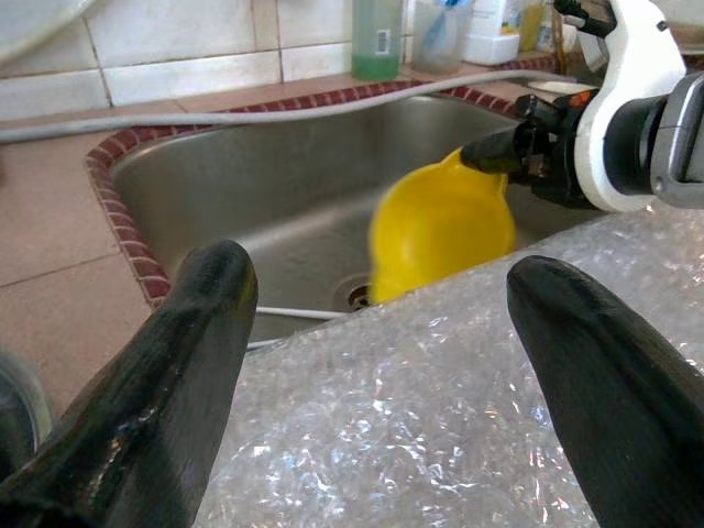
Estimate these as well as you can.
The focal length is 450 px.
### Pixel (272, 109) or pixel (421, 470): which one is nearer the camera? Answer in JSON.
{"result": "pixel (421, 470)"}

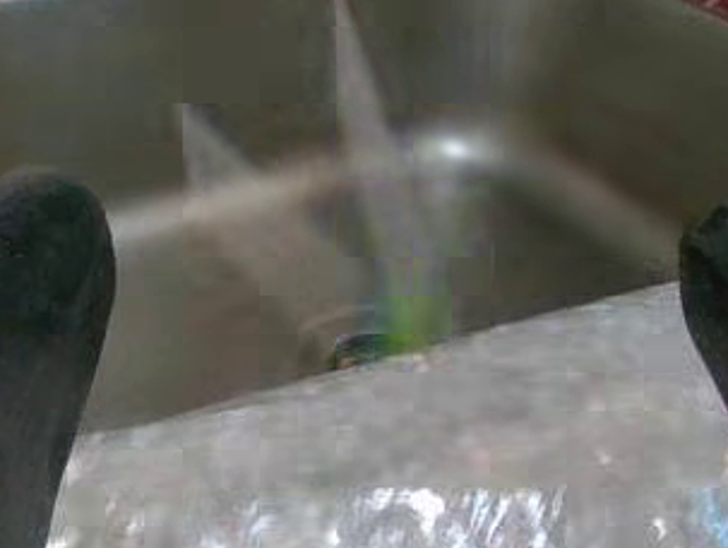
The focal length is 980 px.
### Pixel (700, 337) or pixel (599, 66): which one is nearer the camera? Answer in JSON.
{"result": "pixel (700, 337)"}

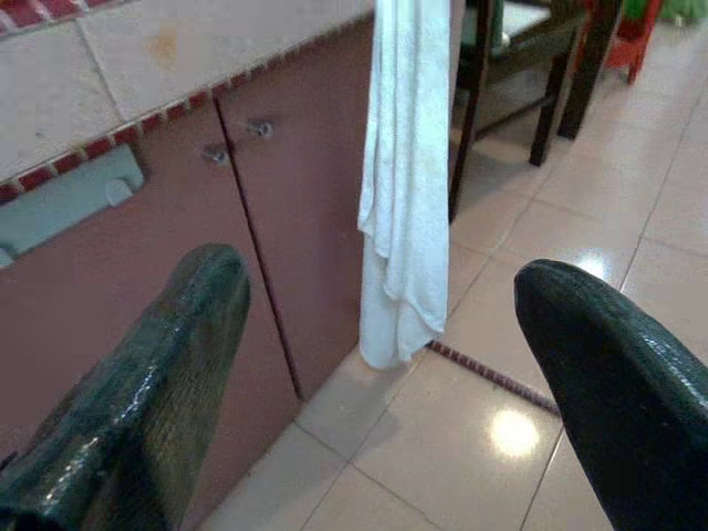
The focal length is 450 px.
### Pixel (593, 257) or pixel (656, 423): which one is nearer the camera? Answer in JSON.
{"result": "pixel (656, 423)"}

